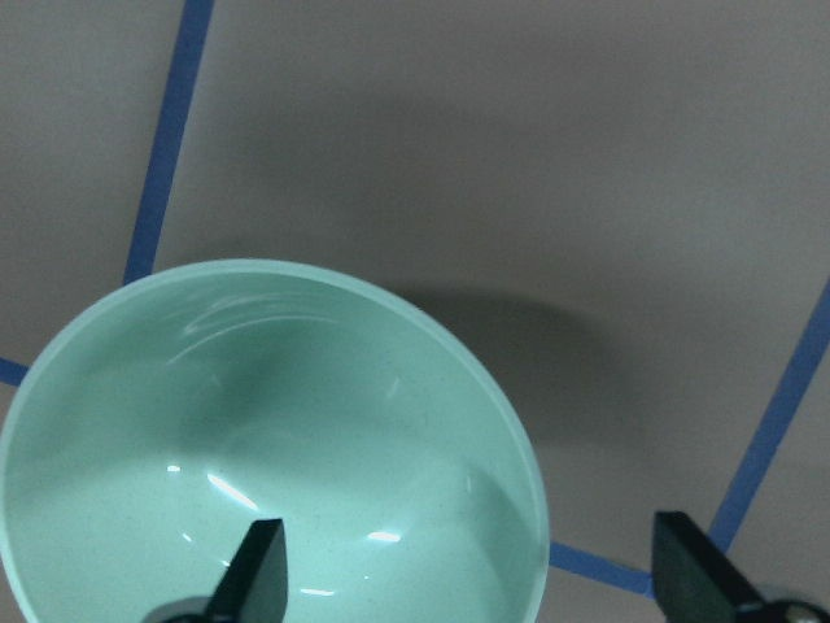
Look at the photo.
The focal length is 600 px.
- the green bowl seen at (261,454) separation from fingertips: 3.5 inches
